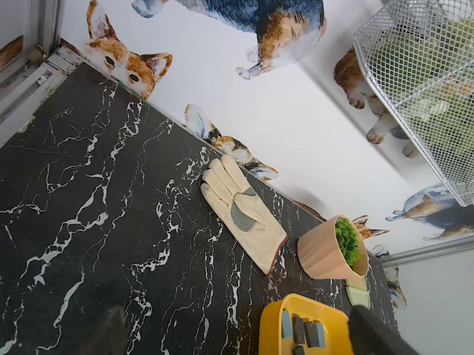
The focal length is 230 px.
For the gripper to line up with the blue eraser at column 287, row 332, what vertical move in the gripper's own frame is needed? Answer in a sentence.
The up/down offset of the blue eraser at column 287, row 332 from the tool axis, in the end effector's frame, is 357 mm down.
